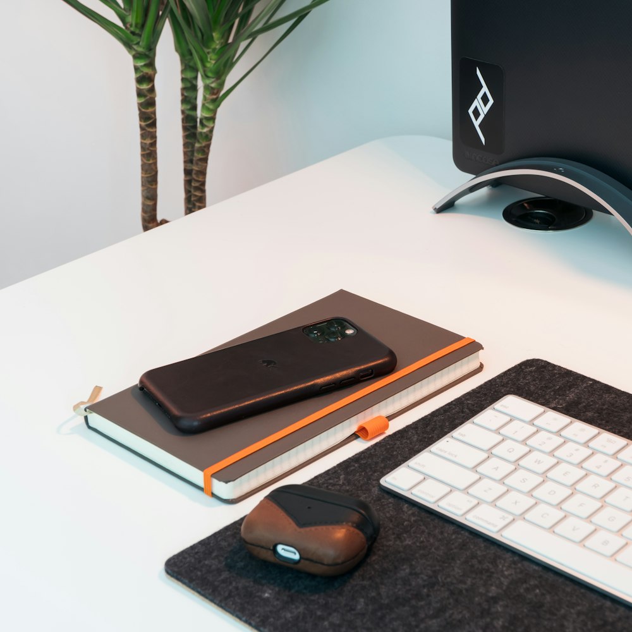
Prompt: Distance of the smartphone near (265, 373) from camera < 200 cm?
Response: Yes

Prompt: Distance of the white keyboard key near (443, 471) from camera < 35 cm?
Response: No

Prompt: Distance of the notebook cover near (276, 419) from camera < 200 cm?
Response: Yes

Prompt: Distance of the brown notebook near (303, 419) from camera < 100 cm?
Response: Yes

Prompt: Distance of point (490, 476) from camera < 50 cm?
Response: No

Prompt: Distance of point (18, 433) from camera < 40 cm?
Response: No

